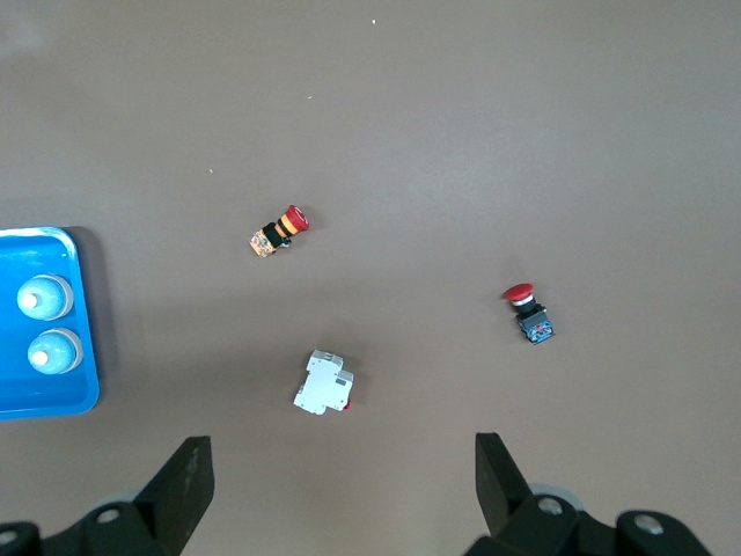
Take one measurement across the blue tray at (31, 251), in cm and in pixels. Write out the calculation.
Real size ≈ 26.5 cm
Opposite edges: (49, 227), (49, 416)
Size in pixels = 416 - 227 = 189 px
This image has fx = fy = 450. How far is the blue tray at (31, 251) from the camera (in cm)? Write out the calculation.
Distance from the camera = focal length × real size / size in pixels = 450 × 26.5 / 189 = 63.1 cm
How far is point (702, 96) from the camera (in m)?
0.586
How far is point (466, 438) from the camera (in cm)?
65.1
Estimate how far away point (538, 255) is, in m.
0.616
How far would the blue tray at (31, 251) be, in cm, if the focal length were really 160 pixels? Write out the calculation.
Distance from the camera = focal length × real size / size in pixels = 160 × 26.5 / 189 = 22.4 cm
